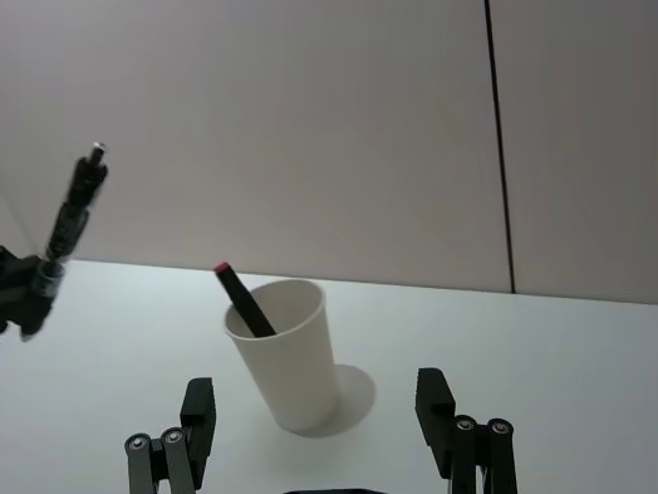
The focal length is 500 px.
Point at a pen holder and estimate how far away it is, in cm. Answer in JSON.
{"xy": [284, 362], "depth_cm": 39.0}
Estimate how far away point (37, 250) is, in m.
1.013
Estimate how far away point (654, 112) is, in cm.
39.1
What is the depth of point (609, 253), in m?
0.464
